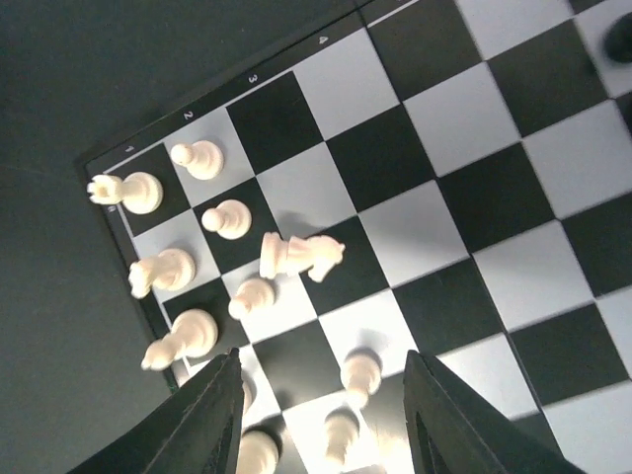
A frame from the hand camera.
Measured from the camera, the spot at pixel x=86, y=436 is 8.0 inches away.
As the crow flies, the spot at pixel x=124, y=31 to the spot at pixel x=159, y=62 is 1.0 inches.
In this photo, of the spot at pixel x=223, y=407 and the spot at pixel x=159, y=62, the more distant one is the spot at pixel x=159, y=62.
The spot at pixel x=154, y=142 sits deeper in the scene than the spot at pixel x=463, y=146, by 1.0 inches.
Going straight from the spot at pixel x=86, y=436 to the spot at pixel x=154, y=142 covers 6.3 inches.
Looking through the camera, the spot at pixel x=201, y=200 is about 6.4 inches away.
From the viewpoint of this photo, the spot at pixel x=124, y=31 is 7.2 inches away.
